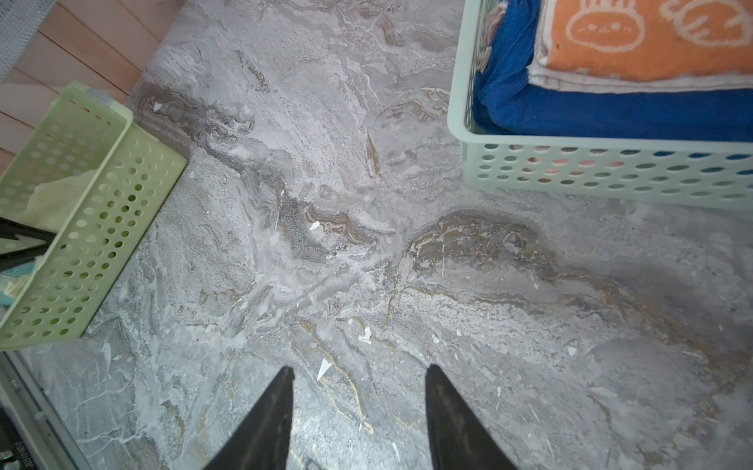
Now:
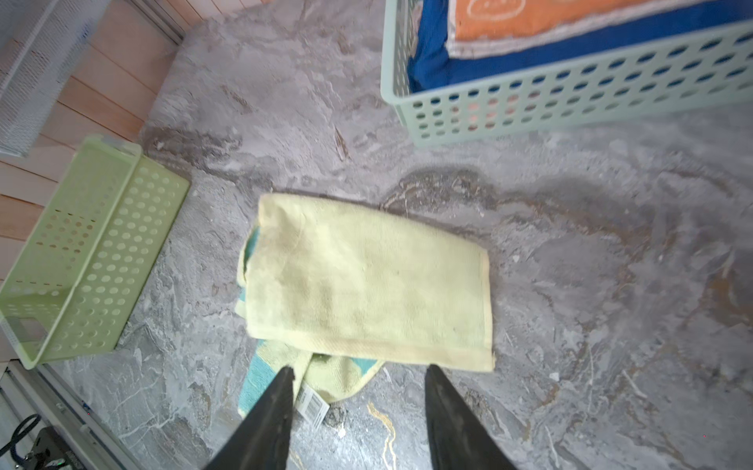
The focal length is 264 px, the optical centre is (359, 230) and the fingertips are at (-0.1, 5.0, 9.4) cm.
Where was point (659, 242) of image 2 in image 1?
out of view
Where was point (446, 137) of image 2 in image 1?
[506, 182]
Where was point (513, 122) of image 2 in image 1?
[598, 185]
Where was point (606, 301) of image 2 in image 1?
[679, 433]
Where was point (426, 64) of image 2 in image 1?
[501, 89]
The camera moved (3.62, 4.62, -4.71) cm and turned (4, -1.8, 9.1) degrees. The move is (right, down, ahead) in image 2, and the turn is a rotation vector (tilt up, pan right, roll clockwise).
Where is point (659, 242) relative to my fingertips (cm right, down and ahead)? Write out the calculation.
Match in image 1: out of view, so can't triangulate
Depth by eye ≈ 19.5 cm
Right of the camera ≈ 22.3 cm
Down from the camera ≈ 0.8 cm
From the fingertips = (right, down, depth) − fingertips = (22.3, 0.8, 19.5) − (-0.1, 5.0, 9.4) = (22.4, -4.2, 10.1) cm
Between the fingers? no
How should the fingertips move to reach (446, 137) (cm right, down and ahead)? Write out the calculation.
Match in image 1: (506, 182)
Lens distortion: small
Without the rotation = (506, 182) rotated by (-4, 1.8, -9.1) degrees = (507, 177)
Shift in x = 507 − 446 = 61 px
Pixels from centre = 507 − 359 = 148 px
Depth = (focal length × move right − pixels from centre × move ahead) / shift = (264 × 3.62 − 148 × (-4.71)) / 61 = (955.68 − (-697.08)) / 61 = 1652.76 / 61 = 27.1 cm
Right of the camera ≈ 8.9 cm
Down from the camera ≈ -9.0 cm
From the fingertips = (right, down, depth) − fingertips = (8.9, -9.0, 27.1) − (-0.1, 5.0, 9.4) = (9.0, -14.0, 17.7) cm
Between the fingers? no
